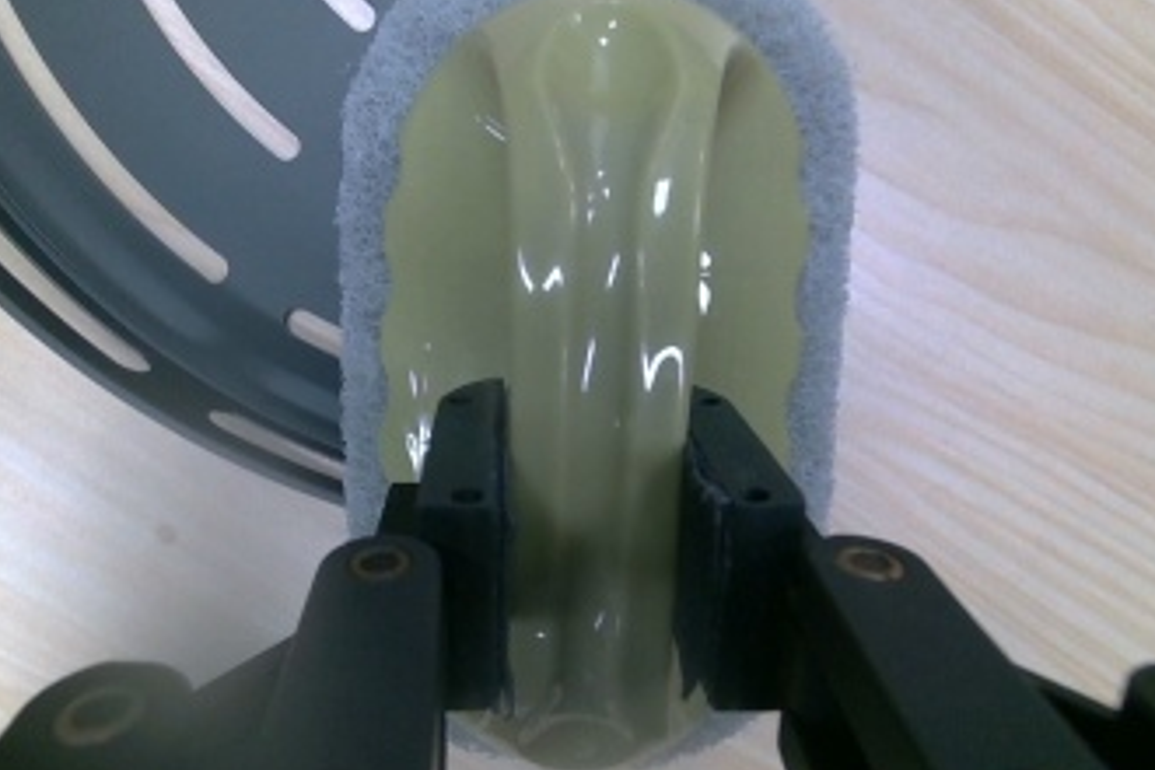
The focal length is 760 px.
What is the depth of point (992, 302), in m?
0.218
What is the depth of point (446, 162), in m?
0.102
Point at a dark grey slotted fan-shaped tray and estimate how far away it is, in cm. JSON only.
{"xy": [236, 379], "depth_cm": 22.4}
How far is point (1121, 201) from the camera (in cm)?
21.1
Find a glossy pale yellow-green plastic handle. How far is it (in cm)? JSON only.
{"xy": [600, 232], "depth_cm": 8.4}
